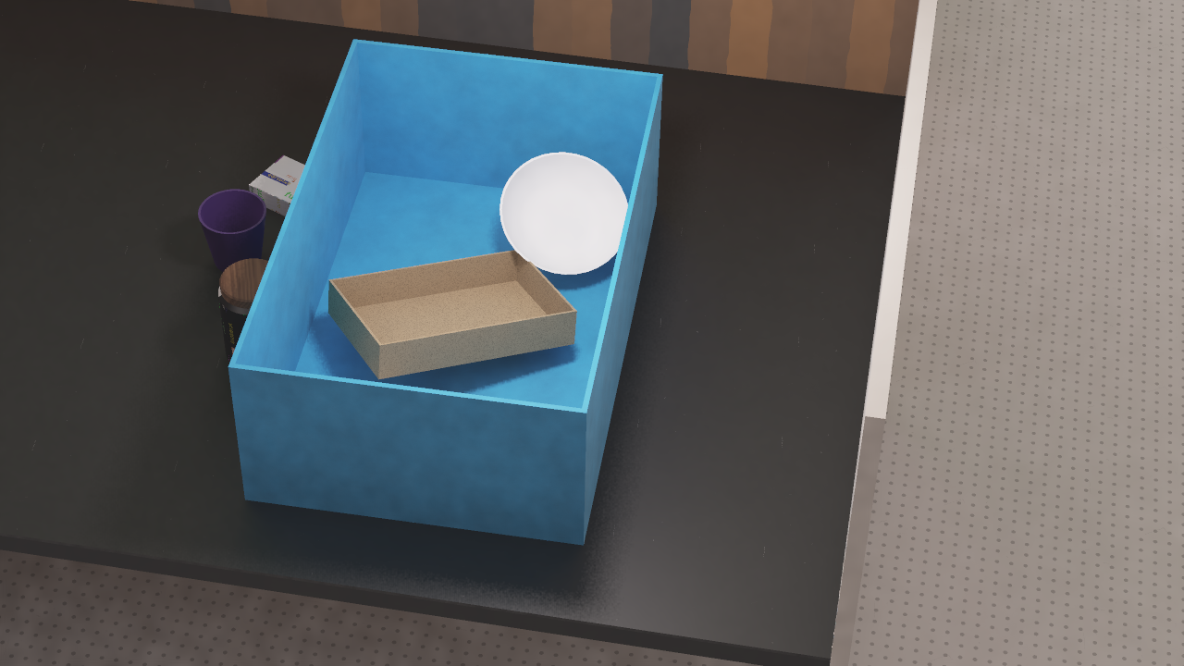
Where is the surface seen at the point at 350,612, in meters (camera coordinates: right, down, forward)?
(-0.354, 0.410, 3.478)

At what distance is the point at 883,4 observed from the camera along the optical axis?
10.576 ft

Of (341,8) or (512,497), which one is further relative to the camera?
(341,8)

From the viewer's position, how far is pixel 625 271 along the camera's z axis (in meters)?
2.827

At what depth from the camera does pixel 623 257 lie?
2781 millimetres

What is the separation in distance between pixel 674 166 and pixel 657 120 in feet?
0.709

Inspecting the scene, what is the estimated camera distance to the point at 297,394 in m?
2.627

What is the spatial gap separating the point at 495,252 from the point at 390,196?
177 mm

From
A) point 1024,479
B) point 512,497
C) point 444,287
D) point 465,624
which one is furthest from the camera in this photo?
point 1024,479

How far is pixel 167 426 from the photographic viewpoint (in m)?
2.849

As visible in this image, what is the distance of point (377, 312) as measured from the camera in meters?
2.935

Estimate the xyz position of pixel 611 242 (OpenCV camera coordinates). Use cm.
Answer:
(2.5, -11.5, 303.0)

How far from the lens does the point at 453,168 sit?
124.26 inches

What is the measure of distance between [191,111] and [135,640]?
30.51 inches

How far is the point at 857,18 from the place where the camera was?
3247mm

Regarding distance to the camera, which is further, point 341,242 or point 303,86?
point 303,86

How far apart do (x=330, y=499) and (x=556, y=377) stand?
33.9 centimetres
